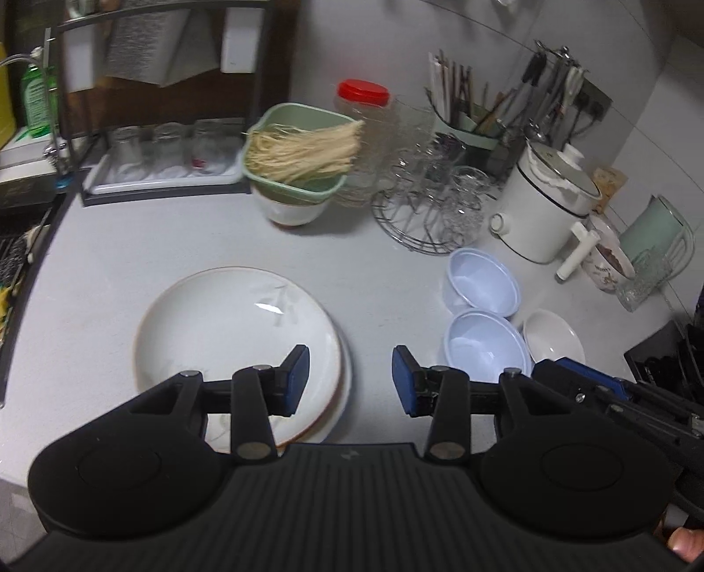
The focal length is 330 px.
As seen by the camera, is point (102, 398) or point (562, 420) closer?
point (562, 420)

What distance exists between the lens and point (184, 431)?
60 millimetres

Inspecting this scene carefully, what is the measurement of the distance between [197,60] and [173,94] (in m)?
0.107

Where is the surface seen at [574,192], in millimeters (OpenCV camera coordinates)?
(363, -135, 433)

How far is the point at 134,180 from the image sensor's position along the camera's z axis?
435mm

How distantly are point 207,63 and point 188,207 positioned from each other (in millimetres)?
210

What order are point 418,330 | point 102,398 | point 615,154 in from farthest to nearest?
point 615,154 > point 418,330 > point 102,398

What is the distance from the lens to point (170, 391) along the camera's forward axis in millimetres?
82

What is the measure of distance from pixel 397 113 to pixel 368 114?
6.5cm

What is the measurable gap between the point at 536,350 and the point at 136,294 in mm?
531

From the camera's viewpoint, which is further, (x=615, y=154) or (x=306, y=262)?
(x=615, y=154)

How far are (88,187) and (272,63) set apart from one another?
0.352m

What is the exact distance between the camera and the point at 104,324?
0.286m

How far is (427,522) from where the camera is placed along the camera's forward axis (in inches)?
1.61

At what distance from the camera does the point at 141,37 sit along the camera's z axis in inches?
10.12

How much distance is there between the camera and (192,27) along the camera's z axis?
28.3 centimetres

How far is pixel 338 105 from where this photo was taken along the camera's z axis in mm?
504

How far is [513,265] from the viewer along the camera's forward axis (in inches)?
21.16

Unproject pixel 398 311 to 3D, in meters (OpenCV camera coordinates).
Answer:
(0.058, 0.044, 0.405)

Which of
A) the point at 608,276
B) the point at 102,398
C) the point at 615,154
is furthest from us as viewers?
the point at 615,154

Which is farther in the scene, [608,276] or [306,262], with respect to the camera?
[608,276]

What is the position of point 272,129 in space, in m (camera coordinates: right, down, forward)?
(-0.105, -0.194, 0.397)

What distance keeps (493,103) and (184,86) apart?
0.627 meters
